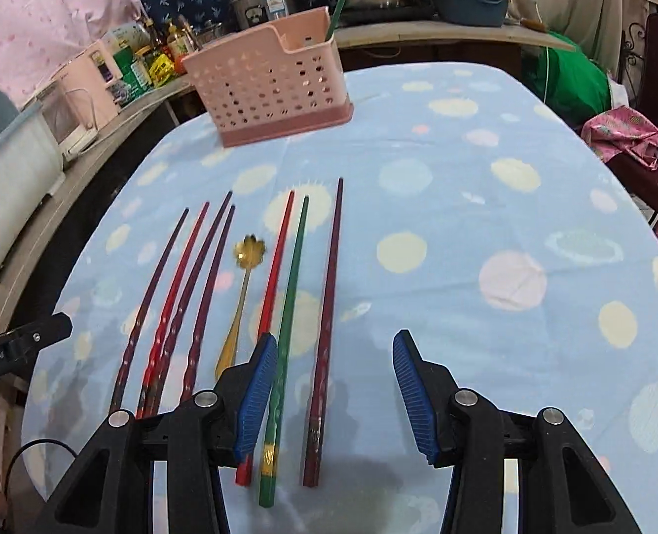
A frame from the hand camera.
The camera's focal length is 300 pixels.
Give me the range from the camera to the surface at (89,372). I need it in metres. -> 0.212 m
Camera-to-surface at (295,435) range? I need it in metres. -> 0.152 m
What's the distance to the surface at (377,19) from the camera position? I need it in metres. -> 0.653 m
